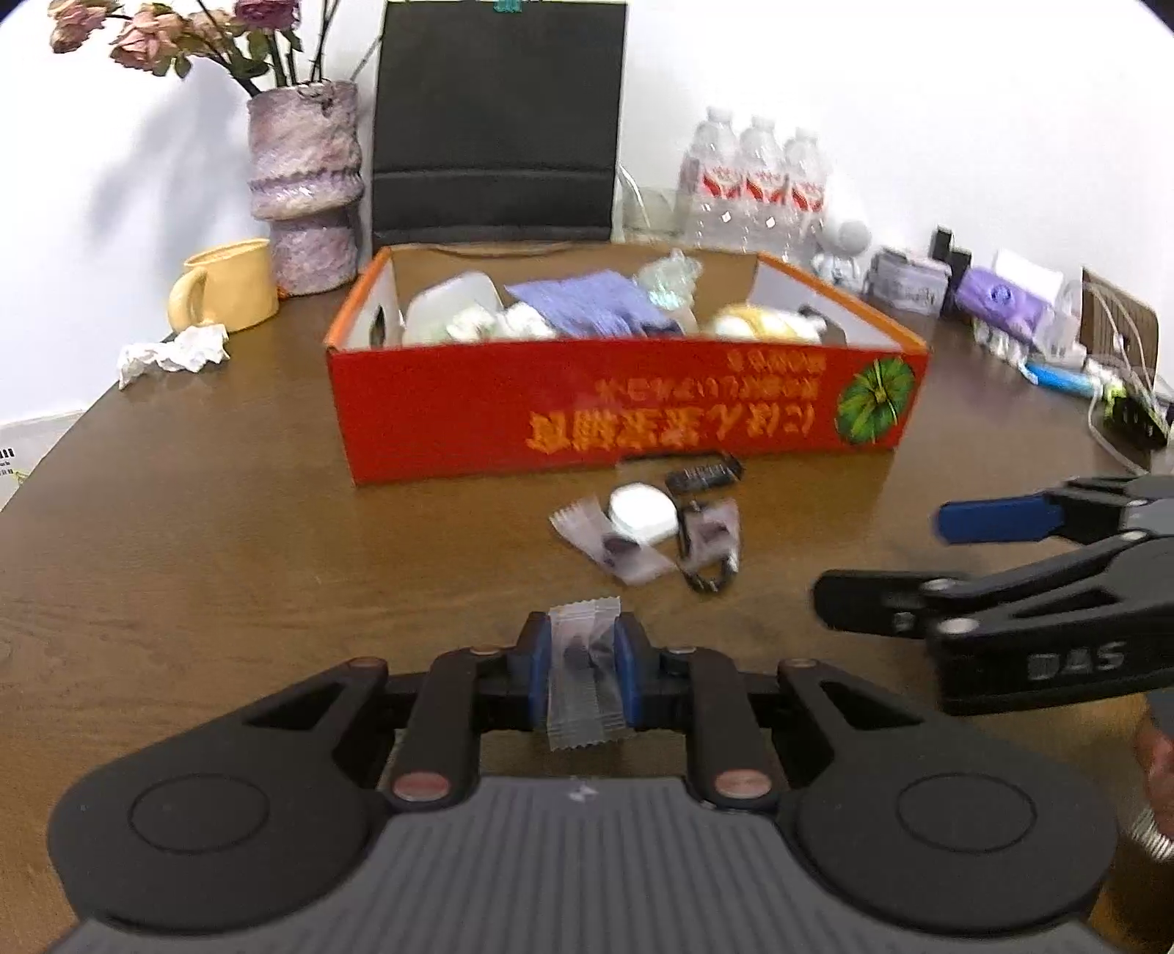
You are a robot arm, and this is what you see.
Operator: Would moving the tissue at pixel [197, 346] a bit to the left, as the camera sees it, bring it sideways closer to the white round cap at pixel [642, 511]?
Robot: no
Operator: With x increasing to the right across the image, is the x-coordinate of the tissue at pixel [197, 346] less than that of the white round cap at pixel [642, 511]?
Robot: yes
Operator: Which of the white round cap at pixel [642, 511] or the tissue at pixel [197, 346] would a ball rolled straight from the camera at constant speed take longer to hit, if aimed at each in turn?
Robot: the tissue
